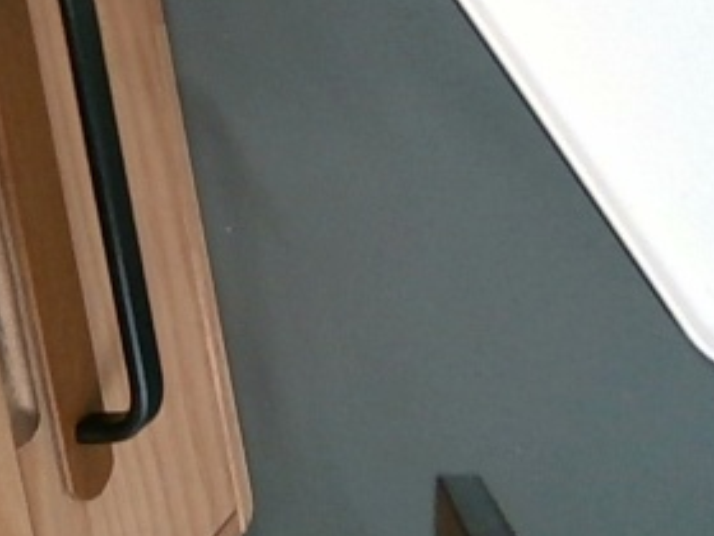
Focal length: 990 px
Prompt: depth from camera for the point at (388,146)
Round it.
Response: ~17 inches

Prompt: depth from camera for the point at (687,445)
Round it.
Response: ~17 inches

Prompt: depth from camera for the point at (164,350)
Round it.
Response: ~16 inches

Prompt: depth from camera for the point at (705,205)
Round it.
Response: ~16 inches

Prompt: depth from camera for the point at (85,307)
Round it.
Response: ~14 inches

Prompt: depth from camera for the point at (77,524)
Round it.
Response: ~13 inches

Prompt: Depth to the point at (14,220), please. Round it.
Response: ~12 inches

